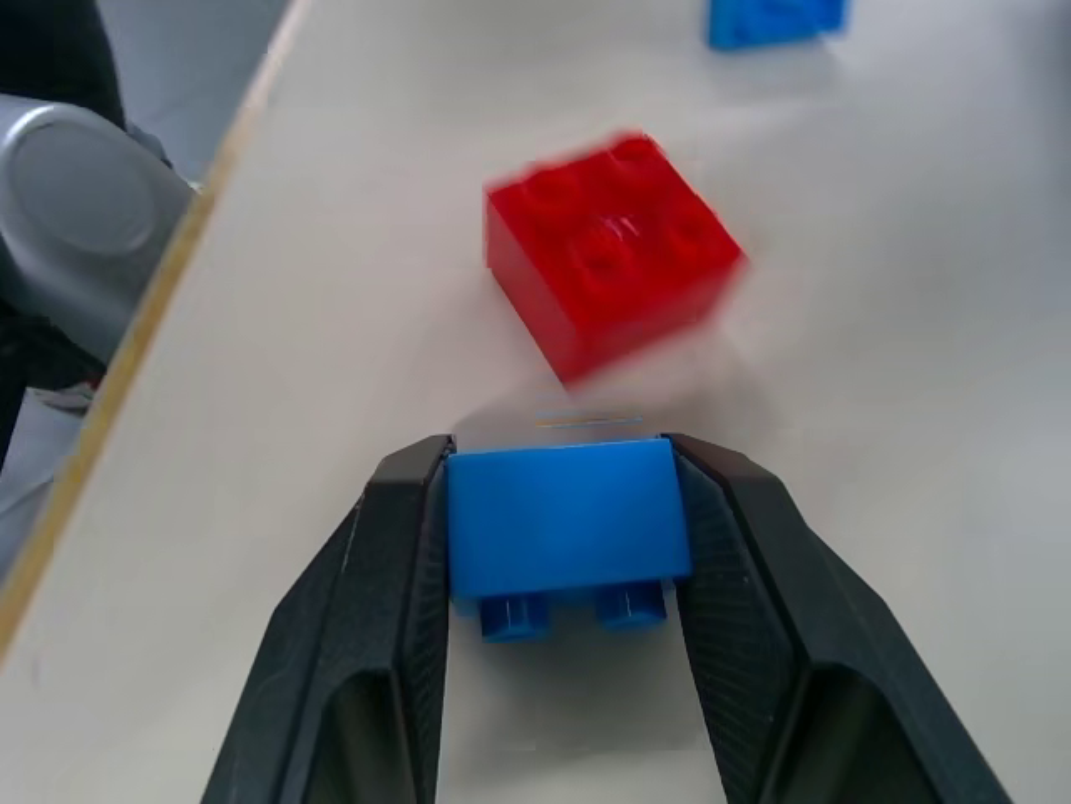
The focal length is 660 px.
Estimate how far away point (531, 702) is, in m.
0.096
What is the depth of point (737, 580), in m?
0.069
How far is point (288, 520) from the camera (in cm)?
10.9
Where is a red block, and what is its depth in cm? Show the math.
Pixel: (611, 252)
Endpoints: (568, 160), (655, 341)
Size in the image = √((655 - 568)² + (341 - 160)²) = 201 px
True size ≈ 3.4 cm
Depth = focal length · true size / size in the image = 660 · 3.4 / 201 = 11.2 cm
